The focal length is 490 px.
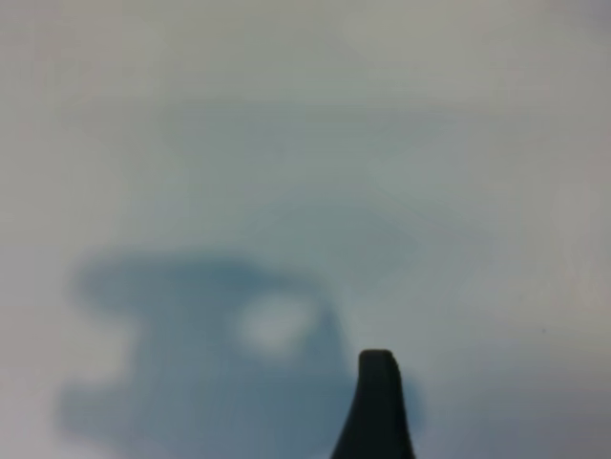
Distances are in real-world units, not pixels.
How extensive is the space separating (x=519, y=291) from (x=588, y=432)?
8.1cm

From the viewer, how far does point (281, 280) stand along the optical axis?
0.30 meters

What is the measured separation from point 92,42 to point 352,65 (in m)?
0.19

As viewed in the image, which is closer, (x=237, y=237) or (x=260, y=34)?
(x=237, y=237)

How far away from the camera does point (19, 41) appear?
0.37 metres

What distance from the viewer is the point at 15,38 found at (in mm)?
368

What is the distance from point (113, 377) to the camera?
0.27 metres

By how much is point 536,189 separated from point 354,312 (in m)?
0.15

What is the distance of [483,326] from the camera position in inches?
11.39

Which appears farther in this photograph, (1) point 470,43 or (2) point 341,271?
(1) point 470,43

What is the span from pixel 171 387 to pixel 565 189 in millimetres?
275

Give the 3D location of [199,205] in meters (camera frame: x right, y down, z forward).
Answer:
(-0.072, -0.008, 0.317)

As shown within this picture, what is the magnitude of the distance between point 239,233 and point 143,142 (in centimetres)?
9.4

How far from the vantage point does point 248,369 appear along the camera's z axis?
0.28m

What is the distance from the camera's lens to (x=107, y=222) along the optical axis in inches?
12.23

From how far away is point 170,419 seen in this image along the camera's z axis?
0.27m

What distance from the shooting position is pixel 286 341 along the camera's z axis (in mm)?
283

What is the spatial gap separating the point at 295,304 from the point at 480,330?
0.357 feet

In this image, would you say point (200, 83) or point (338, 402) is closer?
point (338, 402)

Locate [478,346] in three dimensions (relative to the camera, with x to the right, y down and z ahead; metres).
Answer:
(0.096, 0.074, 0.284)

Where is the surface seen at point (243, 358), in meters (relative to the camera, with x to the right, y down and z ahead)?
(-0.038, 0.080, 0.279)
